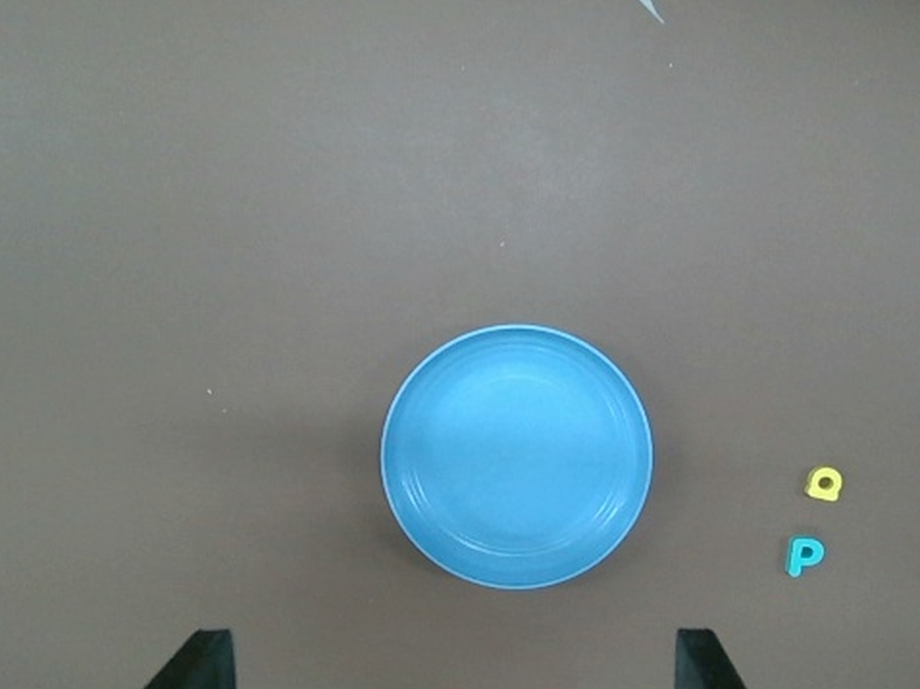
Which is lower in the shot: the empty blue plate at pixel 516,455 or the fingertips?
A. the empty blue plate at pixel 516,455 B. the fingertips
B. the fingertips

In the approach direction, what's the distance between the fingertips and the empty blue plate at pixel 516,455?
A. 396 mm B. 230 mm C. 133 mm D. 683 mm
A. 396 mm

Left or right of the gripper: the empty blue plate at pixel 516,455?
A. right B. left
A. right

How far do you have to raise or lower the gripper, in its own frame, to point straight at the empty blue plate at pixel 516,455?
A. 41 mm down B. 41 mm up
A. 41 mm down

